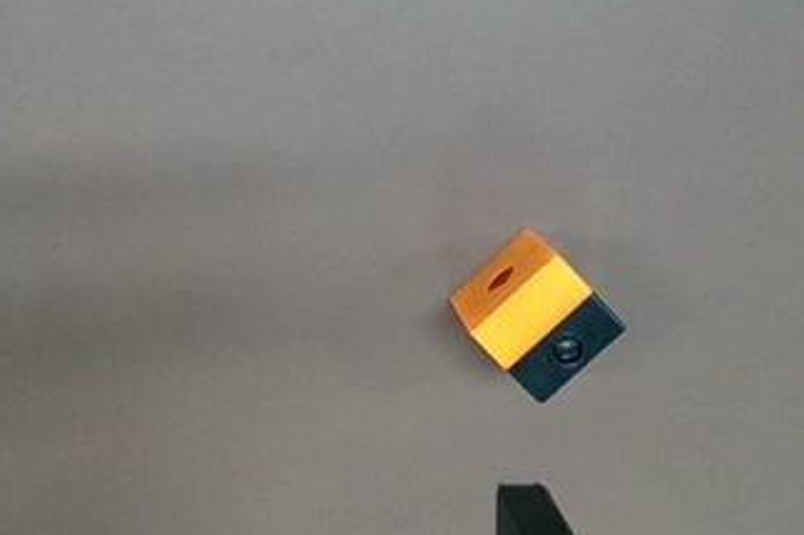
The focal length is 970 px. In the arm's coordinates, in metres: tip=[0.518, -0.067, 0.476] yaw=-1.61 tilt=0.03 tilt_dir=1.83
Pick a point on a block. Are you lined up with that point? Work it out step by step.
Block: at (528, 307)
Spot straight below the gripper: (277, 150)
Gap right in the image ≈ 0.150 m
Gap up in the image ≈ -0.087 m
Image right, in the arm's axes = (cos(yaw), sin(yaw)) = (cos(-1.61), sin(-1.61)) = (-0.039, -0.999)
Image up, in the arm's axes = (-sin(yaw), cos(yaw)) = (0.999, -0.039)
Move = gap right * image right + gap up * image up = 0.150 * (-0.039, -0.999) + (-0.087) * (0.999, -0.039) = (-0.093, -0.146) m
Target = tip + move = (0.518, -0.067) + (-0.093, -0.146) = (0.425, -0.213) m
Distance to move = sqrt((-0.093)^2 + (-0.146)^2) = 0.173 m
Lined up (within 0.02 m)? 0.173 >= 0.02, so no
